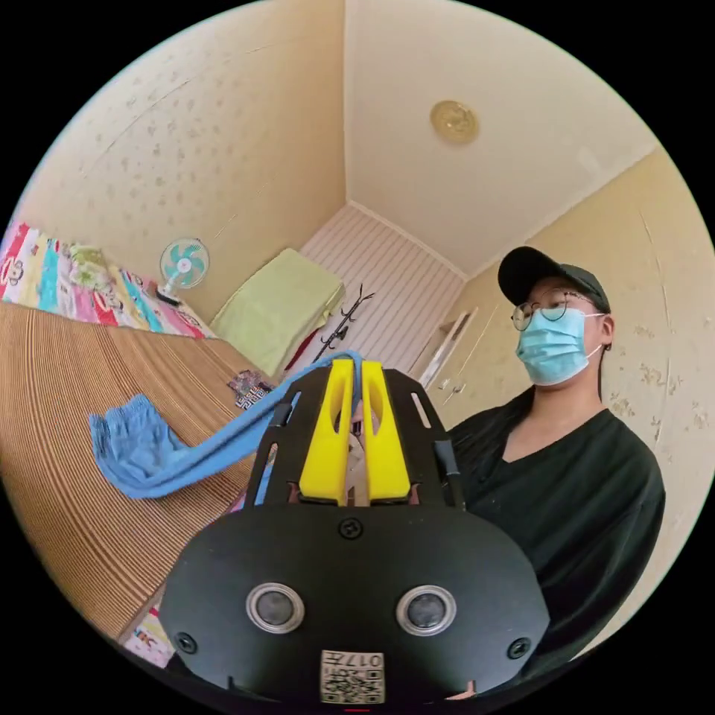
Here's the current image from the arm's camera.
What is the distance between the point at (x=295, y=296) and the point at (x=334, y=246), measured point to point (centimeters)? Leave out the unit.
102.5

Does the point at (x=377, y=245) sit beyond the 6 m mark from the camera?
No

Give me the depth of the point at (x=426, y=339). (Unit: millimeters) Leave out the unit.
2762

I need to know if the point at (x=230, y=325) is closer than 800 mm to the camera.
No

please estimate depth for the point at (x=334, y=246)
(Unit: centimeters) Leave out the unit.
258.7

